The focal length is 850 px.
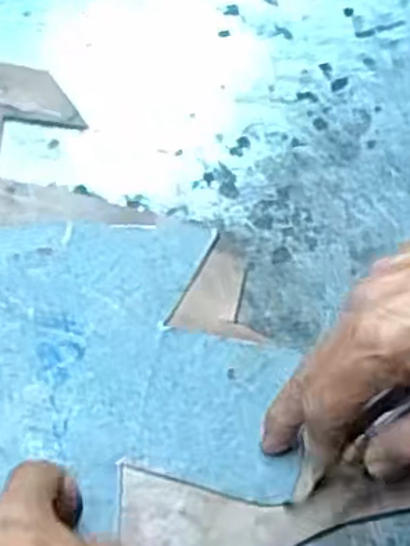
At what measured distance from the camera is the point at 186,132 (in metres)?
0.505

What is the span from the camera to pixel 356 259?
1.517 feet

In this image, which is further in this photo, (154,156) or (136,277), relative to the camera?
(154,156)

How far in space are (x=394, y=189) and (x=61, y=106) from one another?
20.1cm

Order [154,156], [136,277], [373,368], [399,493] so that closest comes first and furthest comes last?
[373,368] → [399,493] → [136,277] → [154,156]

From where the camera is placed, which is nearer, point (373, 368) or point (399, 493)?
point (373, 368)

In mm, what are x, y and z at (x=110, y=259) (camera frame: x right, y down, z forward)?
(-50, -8, 453)

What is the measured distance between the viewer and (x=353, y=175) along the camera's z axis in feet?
1.610

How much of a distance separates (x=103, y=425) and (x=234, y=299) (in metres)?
0.096

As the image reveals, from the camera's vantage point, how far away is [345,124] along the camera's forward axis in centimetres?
51.0

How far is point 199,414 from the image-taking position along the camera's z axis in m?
0.411

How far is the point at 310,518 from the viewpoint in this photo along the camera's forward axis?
0.389 meters

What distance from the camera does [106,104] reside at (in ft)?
1.676

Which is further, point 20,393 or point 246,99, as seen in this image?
point 246,99

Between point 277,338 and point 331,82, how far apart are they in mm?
180

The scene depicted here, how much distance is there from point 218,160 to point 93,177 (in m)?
0.073

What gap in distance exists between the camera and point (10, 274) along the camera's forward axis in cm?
44.5

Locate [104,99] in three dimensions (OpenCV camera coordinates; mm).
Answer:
(-61, -105, 513)

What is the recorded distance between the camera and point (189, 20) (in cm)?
55.2

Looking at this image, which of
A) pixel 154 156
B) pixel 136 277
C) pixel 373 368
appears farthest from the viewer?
pixel 154 156

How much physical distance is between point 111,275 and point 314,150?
14.5cm

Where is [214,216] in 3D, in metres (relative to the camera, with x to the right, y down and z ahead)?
(0.005, -0.032, 0.475)

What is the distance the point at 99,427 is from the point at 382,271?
0.153m
